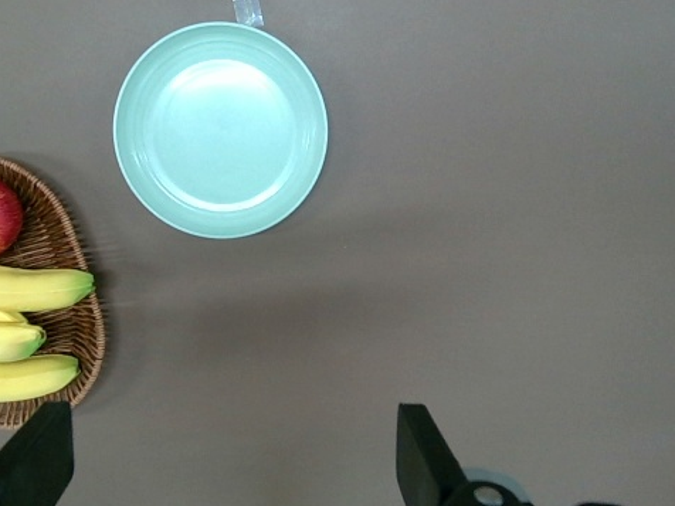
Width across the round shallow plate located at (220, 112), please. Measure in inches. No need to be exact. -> 8 inches
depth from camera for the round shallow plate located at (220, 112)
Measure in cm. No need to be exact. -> 52 centimetres
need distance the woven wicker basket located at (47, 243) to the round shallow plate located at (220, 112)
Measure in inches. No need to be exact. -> 8 inches
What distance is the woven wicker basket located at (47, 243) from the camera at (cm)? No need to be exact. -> 54 centimetres
